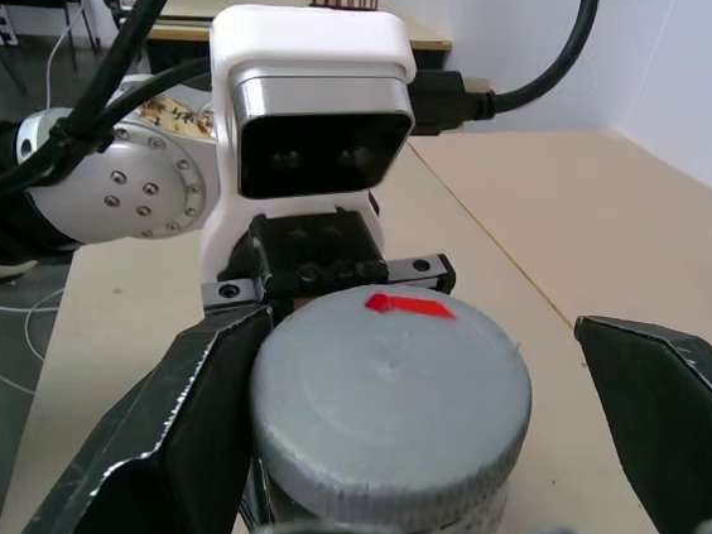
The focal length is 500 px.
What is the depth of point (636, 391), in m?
0.08
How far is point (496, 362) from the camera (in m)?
0.09
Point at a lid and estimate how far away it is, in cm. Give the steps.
Position in the image: (389, 388)
Opposite edges: (252, 377), (520, 450)
Apparent size = √((520 - 252)² + (450 - 377)²) = 278 px
Physical size ≈ 4.4 cm
Distance = focal length · physical size / apparent size = 500 · 4.4 / 278 = 7.9 cm
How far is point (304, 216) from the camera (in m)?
0.15
